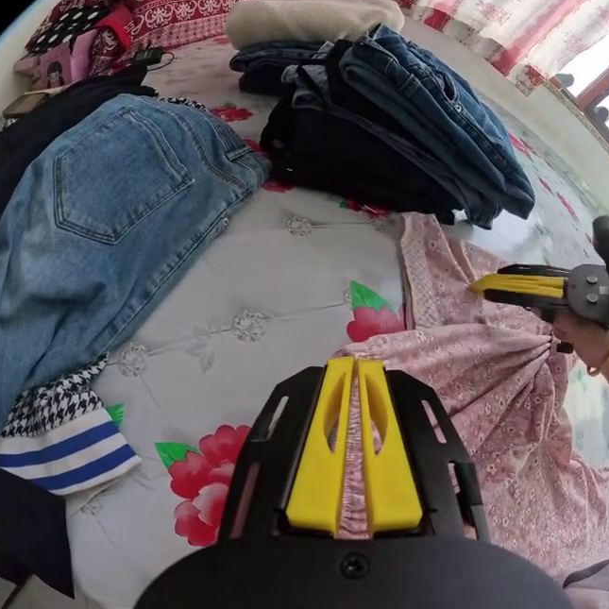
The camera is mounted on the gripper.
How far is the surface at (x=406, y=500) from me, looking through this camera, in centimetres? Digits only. 5.2
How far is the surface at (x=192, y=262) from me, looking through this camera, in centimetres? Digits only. 29.6
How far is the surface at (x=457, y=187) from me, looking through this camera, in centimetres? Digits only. 35.7
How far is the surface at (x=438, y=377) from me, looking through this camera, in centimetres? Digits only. 26.9
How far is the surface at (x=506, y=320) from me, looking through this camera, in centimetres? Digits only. 34.8
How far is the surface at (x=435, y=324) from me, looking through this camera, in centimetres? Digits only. 31.2
